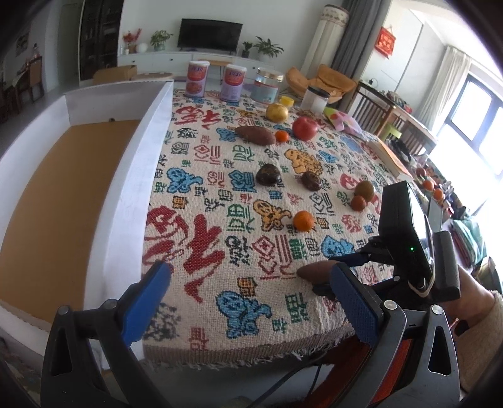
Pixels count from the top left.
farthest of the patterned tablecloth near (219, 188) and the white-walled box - the patterned tablecloth
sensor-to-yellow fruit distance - 48.5 centimeters
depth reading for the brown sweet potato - 22.3 centimeters
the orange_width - 3.6 centimeters
